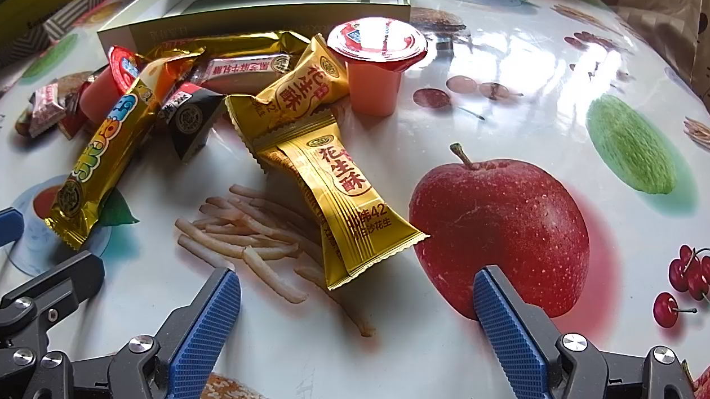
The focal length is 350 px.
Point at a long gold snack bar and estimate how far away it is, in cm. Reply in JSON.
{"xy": [360, 226], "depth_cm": 11.7}
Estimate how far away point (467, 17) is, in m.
0.27
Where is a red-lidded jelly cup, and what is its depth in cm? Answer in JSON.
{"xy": [378, 48], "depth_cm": 14.9}
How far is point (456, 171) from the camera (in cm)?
15.5
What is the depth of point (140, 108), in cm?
15.6
